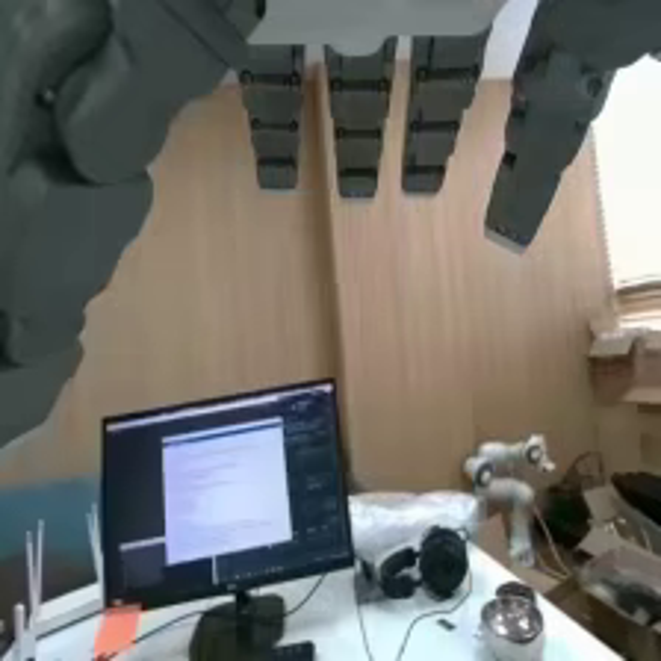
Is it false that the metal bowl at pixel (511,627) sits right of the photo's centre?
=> No.
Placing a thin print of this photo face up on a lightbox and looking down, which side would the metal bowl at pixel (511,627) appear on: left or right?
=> Right.
